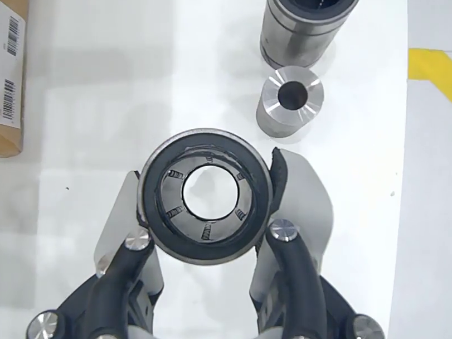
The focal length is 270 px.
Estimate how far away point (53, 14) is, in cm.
23.4
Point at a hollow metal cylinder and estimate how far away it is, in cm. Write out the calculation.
Position in the image: (293, 94)
Endpoints: (261, 95), (319, 110)
Span in pixels = sqrt((319 - 261)^2 + (110 - 95)^2) = 60 px
Actual span: about 3.7 cm
Depth = focal length * actual span / span in pixels = 270 * 3.7 / 60 = 16.6 cm
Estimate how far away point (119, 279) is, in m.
0.08
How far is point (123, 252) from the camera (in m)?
0.09
